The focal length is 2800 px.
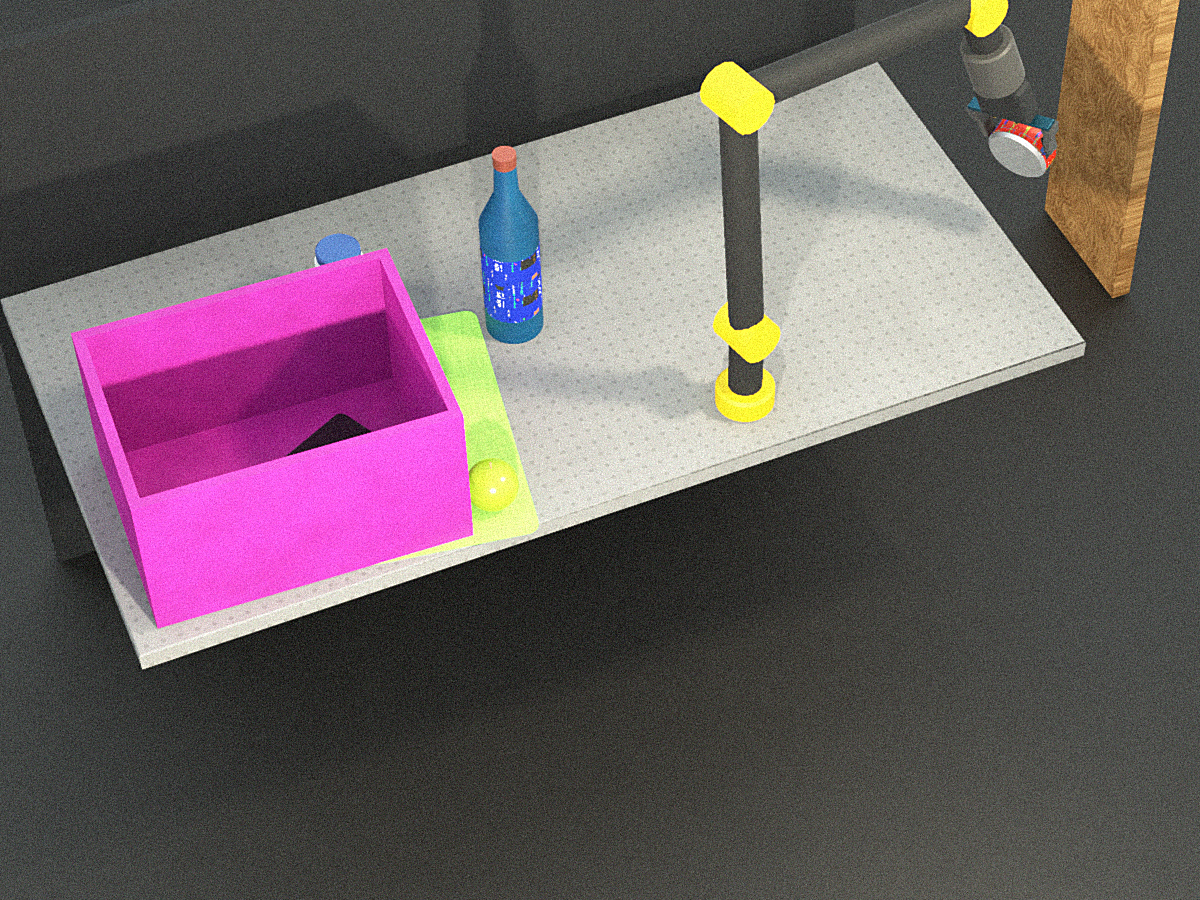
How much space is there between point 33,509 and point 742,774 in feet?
3.879

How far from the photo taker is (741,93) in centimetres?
314.6

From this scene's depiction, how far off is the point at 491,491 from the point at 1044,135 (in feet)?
2.751

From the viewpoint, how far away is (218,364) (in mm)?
3489

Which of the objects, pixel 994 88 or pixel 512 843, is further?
pixel 512 843

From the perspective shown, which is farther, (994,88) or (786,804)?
(786,804)

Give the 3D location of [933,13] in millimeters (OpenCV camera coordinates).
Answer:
(399, -522, 3351)

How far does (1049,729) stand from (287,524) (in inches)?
49.23

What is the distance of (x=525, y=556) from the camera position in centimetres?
421.1

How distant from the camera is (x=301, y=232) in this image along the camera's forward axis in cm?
380.9

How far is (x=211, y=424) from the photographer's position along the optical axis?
3.561 metres

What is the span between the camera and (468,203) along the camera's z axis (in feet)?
12.597

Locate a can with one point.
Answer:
[1019,148]

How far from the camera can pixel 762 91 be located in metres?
3.149

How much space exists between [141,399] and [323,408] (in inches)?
9.41

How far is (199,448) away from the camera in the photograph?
354.5cm

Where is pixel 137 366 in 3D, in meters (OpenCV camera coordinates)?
(-0.568, -0.103, 3.442)

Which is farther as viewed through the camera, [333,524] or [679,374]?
[679,374]
